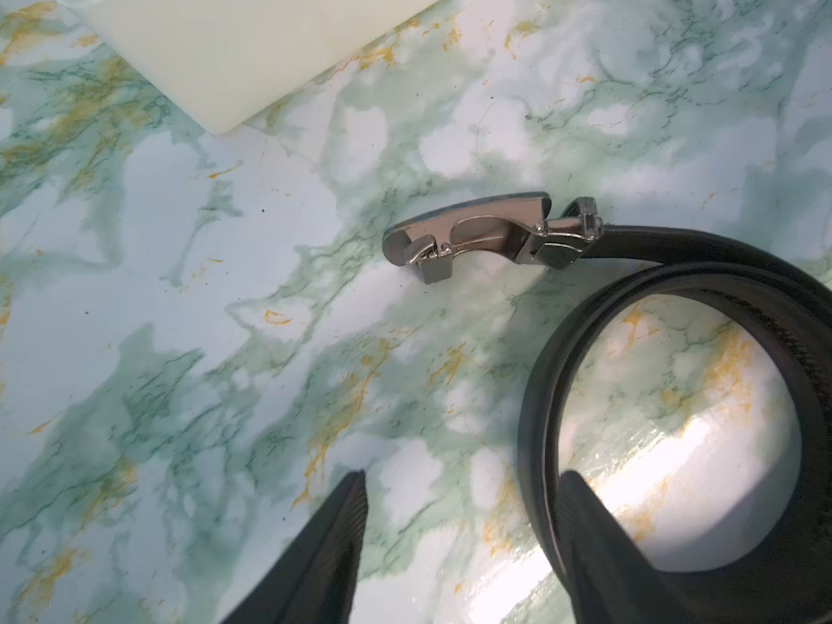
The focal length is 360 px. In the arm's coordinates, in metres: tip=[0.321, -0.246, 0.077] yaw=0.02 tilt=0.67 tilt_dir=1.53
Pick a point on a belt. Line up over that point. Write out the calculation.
Belt: at (825, 571)
Going straight down, the gripper lands at: (445, 441)
Error right in the picture ≈ 0.146 m
Error up in the picture ≈ -0.044 m
Picture right, in the arm's axes = (cos(yaw), sin(yaw)) = (cos(0.02), sin(0.02)) = (1.000, 0.020)
Picture up, in the arm's axes = (-sin(yaw), cos(yaw)) = (-0.020, 1.000)
Move = error right * picture right + error up * picture up = 0.146 * (1.000, 0.020) + (-0.044) * (-0.020, 1.000) = (0.147, -0.041) m
New position = tip + move = (0.321, -0.246) + (0.147, -0.041) = (0.468, -0.287) m
Length of the move = sqrt(0.147^2 + (-0.041)^2) = 0.153 m
Lined up to begin with (within 0.02 m)? 0.153 >= 0.02, so no
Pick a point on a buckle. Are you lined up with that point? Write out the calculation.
Buckle: at (504, 224)
Going straight down, the gripper lands at: (445, 441)
Error right in the picture ≈ 0.023 m
Error up in the picture ≈ 0.084 m
Picture right, in the arm's axes = (cos(yaw), sin(yaw)) = (cos(0.02), sin(0.02)) = (1.000, 0.020)
Picture up, in the arm's axes = (-sin(yaw), cos(yaw)) = (-0.020, 1.000)
Move = error right * picture right + error up * picture up = 0.023 * (1.000, 0.020) + 0.084 * (-0.020, 1.000) = (0.021, 0.084) m
New position = tip + move = (0.321, -0.246) + (0.021, 0.084) = (0.342, -0.162) m
Length of the move = sqrt(0.021^2 + 0.084^2) = 0.087 m
Lined up (within 0.02 m)? 0.087 >= 0.02, so no
